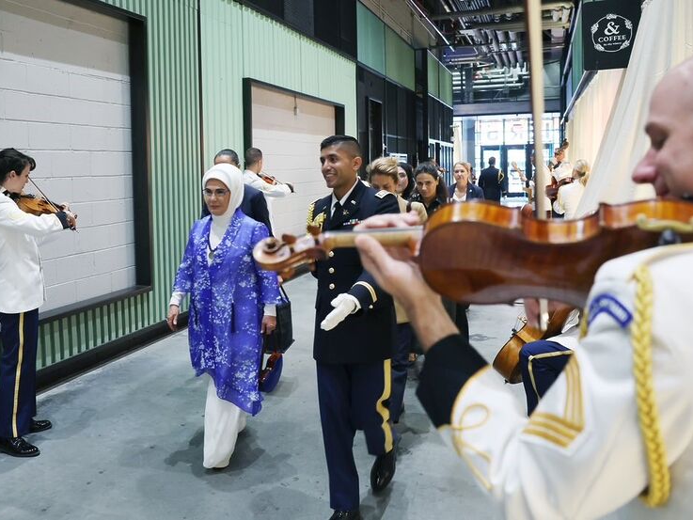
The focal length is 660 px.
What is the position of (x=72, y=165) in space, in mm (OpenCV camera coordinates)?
(-2049, -711, 4931)

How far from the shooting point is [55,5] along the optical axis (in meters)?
4.70

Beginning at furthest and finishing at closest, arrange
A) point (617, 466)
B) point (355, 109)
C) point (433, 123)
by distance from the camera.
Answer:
point (433, 123), point (355, 109), point (617, 466)

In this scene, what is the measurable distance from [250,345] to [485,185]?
34.2 ft

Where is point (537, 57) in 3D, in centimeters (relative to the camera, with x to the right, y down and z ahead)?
(34, -36, 120)

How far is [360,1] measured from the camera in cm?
1136

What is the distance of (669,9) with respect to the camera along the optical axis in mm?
2987

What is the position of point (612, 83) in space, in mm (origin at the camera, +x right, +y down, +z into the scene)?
(2786, -1851, 6980)

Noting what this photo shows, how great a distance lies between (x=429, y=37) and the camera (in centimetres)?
1805

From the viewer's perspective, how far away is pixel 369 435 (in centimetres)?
298

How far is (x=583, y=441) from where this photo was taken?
73 cm

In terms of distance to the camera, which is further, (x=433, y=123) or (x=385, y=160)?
(x=433, y=123)

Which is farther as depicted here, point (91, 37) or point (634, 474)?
point (91, 37)

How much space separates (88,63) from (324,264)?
10.7 ft

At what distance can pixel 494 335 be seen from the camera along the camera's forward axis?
611cm

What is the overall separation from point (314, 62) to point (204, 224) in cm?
650

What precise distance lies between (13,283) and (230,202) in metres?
1.27

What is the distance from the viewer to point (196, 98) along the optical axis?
21.0ft

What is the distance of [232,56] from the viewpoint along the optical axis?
282 inches

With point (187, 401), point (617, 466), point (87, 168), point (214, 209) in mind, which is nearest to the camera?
point (617, 466)

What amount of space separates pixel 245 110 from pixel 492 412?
6.94 meters

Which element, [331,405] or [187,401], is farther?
[187,401]

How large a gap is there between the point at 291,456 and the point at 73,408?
1575 millimetres
